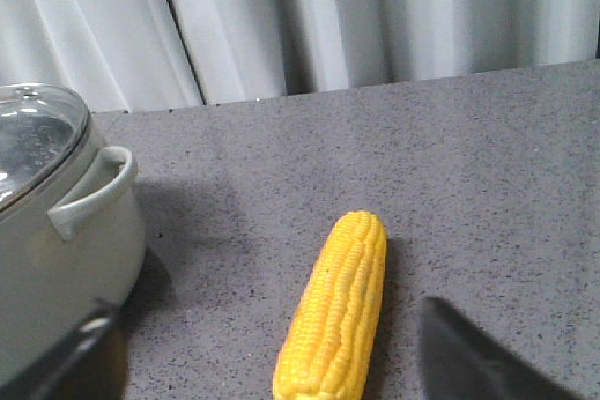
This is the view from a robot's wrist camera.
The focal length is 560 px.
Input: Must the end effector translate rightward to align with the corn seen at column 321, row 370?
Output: Yes
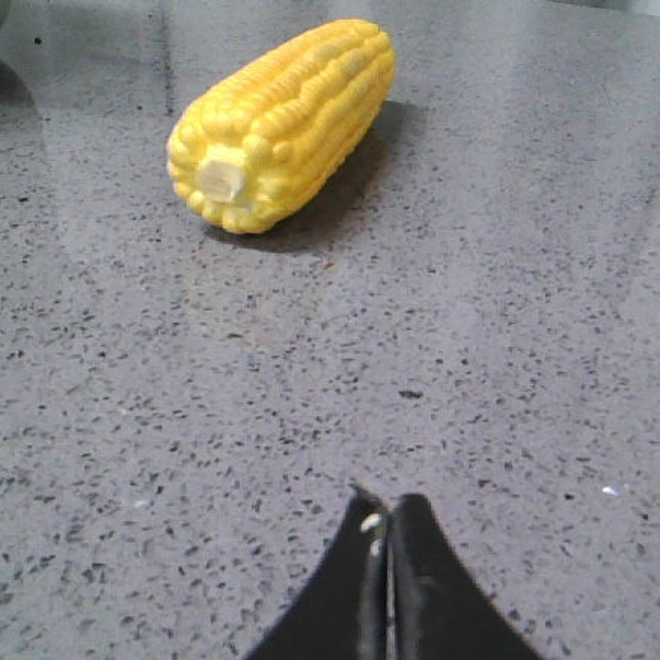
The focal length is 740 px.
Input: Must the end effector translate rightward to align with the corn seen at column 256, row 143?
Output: No
